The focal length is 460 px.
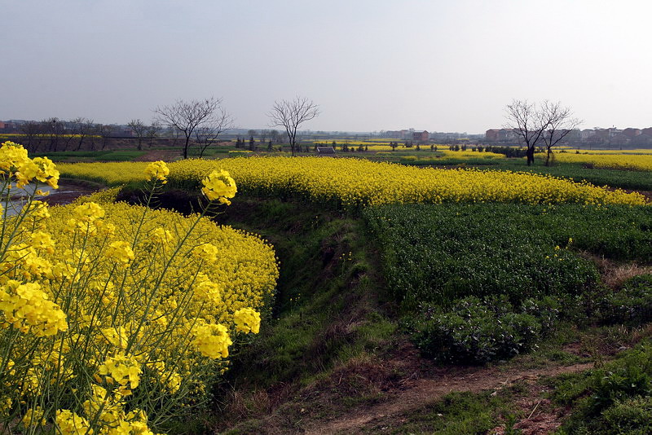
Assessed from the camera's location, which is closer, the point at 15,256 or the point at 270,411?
the point at 15,256

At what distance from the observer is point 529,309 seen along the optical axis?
19.6 ft

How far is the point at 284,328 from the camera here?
295 inches

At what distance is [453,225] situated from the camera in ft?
31.0

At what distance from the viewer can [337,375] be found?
5.40 m

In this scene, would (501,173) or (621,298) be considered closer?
(621,298)

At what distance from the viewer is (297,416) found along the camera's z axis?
479 centimetres

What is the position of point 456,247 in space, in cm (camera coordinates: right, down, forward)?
(235, 54, 821)

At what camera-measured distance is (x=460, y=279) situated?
22.5 feet

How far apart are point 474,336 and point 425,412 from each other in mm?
1281

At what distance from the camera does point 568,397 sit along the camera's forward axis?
3930 millimetres

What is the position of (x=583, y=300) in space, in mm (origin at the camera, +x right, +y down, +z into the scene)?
(3558, 1152, 6297)

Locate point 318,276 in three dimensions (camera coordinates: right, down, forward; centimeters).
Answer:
(-17, 127, 980)

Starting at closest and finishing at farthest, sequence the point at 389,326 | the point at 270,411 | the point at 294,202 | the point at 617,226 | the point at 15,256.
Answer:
the point at 15,256 → the point at 270,411 → the point at 389,326 → the point at 617,226 → the point at 294,202

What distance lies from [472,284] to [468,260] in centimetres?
80

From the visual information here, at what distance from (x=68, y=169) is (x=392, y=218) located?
26544 millimetres

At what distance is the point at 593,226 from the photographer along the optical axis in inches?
352

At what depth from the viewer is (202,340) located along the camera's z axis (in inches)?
93.0

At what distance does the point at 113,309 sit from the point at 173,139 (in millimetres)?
63173

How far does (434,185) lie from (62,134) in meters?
53.8

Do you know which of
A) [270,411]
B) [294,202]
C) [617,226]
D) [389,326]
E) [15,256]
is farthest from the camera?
[294,202]

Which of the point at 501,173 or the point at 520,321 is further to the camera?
the point at 501,173

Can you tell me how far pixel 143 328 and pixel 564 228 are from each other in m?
8.10
